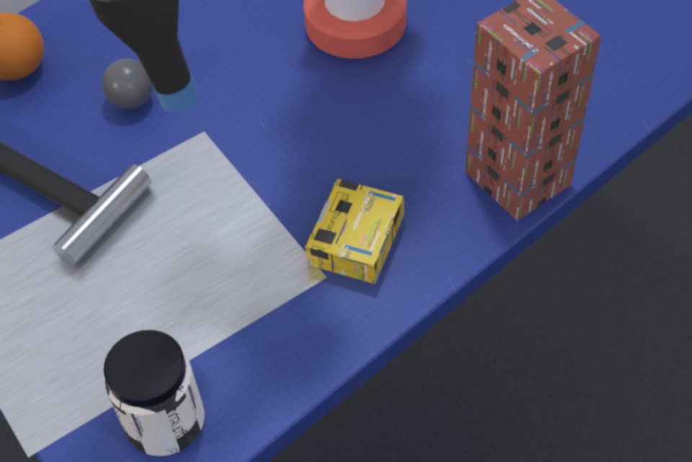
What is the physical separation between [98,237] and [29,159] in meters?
0.114

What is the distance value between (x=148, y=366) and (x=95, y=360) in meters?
0.137

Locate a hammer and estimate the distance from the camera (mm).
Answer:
[77, 200], 1033 mm

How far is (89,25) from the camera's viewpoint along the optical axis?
120.5cm

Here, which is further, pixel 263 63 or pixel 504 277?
pixel 504 277

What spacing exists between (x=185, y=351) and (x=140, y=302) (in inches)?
2.69

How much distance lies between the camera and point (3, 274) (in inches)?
40.00

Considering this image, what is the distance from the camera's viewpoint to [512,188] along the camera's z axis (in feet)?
3.297

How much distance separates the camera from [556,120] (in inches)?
37.18

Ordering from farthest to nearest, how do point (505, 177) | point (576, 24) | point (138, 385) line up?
point (505, 177), point (576, 24), point (138, 385)

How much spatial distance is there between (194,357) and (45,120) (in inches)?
12.91

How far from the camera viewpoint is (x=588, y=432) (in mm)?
1601

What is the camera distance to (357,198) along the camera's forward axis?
39.90 inches

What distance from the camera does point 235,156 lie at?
1.089 m

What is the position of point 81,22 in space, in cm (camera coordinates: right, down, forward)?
(-28.9, -22.7, 120.8)

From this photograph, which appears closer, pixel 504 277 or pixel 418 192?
pixel 418 192

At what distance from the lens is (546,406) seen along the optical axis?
1.629m

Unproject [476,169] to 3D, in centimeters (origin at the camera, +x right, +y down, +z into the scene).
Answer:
(12.3, -5.8, 104.2)
